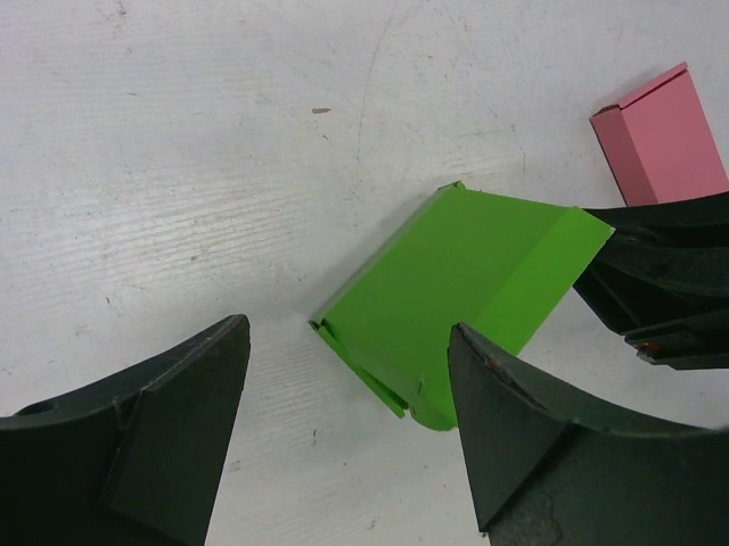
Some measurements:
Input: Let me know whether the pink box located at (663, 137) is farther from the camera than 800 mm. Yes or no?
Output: No
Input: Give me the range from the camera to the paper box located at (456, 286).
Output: It's about 221 mm away.
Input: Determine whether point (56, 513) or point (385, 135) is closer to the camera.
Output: Closer: point (56, 513)
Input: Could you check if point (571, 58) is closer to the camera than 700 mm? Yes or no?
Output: Yes
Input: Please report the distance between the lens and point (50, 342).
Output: Approximately 243 mm.
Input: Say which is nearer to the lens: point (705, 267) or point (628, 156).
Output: Closer: point (705, 267)
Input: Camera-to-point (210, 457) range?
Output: 114 mm.
